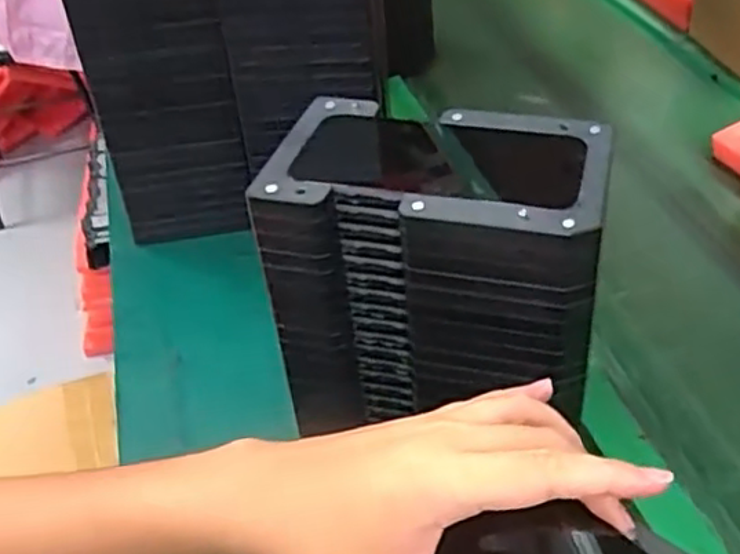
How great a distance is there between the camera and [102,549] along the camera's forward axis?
1.173 feet

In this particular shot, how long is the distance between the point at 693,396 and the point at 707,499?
0.287ft

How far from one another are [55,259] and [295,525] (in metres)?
2.02

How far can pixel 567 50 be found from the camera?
3.571ft

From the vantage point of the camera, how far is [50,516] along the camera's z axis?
0.38 metres

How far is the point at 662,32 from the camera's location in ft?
3.37

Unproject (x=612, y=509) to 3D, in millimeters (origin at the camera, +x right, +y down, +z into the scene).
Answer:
(106, 101, 349)

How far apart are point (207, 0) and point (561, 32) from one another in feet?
2.19

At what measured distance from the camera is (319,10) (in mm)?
596

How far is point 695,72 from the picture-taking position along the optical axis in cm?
96.1

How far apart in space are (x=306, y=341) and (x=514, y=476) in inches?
8.56

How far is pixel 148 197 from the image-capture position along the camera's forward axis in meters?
0.72

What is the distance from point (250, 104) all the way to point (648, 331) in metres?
0.37

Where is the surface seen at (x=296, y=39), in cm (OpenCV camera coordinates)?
(-5.5, -18.2, 61.5)

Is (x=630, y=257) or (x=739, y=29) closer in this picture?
(x=630, y=257)

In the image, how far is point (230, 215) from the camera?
751mm

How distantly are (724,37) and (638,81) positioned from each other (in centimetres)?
11.4

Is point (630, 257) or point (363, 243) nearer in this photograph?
point (363, 243)

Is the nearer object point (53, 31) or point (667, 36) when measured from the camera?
point (667, 36)

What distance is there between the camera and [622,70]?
102.2cm

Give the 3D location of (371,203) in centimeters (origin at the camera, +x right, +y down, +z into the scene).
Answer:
(0.2, -4.1, 43.8)

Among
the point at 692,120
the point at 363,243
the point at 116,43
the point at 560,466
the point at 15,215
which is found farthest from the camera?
the point at 15,215

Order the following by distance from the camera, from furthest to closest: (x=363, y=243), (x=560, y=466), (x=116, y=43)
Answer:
1. (x=116, y=43)
2. (x=363, y=243)
3. (x=560, y=466)
